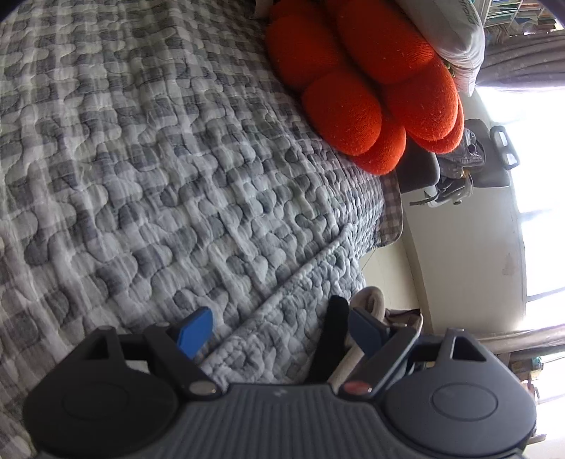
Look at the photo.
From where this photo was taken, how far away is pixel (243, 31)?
roughly 0.280 meters
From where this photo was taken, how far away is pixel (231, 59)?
roughly 0.247 meters
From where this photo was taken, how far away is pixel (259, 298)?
roughly 0.205 meters
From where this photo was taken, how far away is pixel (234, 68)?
roughly 0.248 meters
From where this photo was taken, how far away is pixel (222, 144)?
roughly 0.210 meters
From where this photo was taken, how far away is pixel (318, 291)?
roughly 0.246 meters
